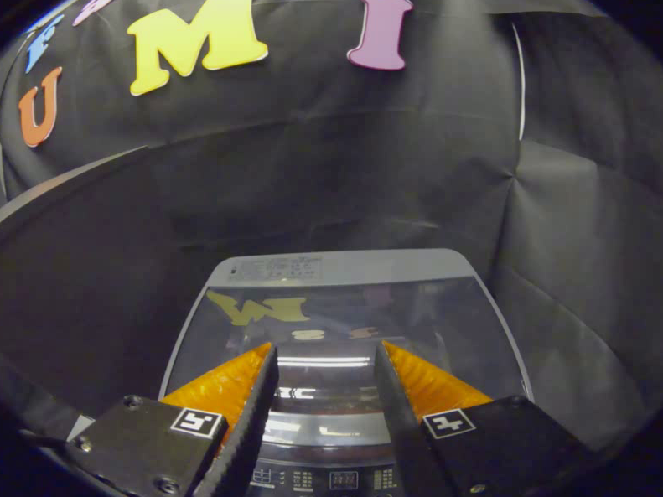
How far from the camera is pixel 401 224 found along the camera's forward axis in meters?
0.664

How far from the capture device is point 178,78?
411 mm

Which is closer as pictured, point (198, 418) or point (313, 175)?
point (198, 418)

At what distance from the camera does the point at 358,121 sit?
52.4 centimetres

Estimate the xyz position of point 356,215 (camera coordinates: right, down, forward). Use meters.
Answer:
(0.061, -0.091, 0.653)

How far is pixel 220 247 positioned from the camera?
675 millimetres

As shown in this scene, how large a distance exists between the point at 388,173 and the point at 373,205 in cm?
9.7

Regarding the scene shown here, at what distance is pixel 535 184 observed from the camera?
17.69 inches

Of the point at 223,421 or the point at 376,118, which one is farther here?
the point at 376,118

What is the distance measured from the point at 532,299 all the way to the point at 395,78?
64.8cm

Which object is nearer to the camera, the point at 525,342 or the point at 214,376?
the point at 214,376

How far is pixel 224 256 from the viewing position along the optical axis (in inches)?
27.19

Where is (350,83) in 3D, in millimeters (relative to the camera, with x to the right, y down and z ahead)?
(41, -405, 474)

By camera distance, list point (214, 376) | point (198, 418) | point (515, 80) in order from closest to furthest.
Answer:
point (198, 418)
point (214, 376)
point (515, 80)

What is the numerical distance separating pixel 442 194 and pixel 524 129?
0.294m

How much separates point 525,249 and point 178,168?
841 mm

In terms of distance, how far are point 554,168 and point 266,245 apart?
71.5cm

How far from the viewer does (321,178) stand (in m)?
0.595

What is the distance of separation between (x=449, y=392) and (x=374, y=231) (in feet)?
1.972

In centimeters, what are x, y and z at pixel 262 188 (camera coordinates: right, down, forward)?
(-15.9, -15.7, 59.9)

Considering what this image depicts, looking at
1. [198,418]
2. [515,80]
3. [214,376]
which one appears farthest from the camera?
[515,80]

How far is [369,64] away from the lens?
442 mm

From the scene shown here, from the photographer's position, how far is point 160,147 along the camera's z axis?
1.653 ft
